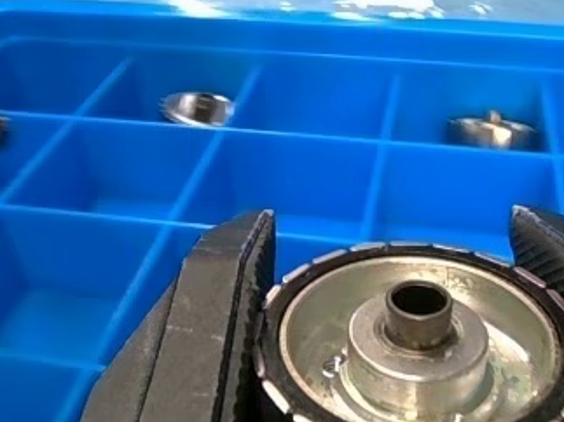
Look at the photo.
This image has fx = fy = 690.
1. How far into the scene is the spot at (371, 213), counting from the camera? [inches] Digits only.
8
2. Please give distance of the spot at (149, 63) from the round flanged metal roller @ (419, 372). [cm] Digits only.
23
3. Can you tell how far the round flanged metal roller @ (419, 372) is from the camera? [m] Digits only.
0.07
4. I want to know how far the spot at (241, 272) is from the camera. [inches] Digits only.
3
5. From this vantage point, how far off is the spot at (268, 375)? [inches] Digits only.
3
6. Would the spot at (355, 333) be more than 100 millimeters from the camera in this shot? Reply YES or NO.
NO
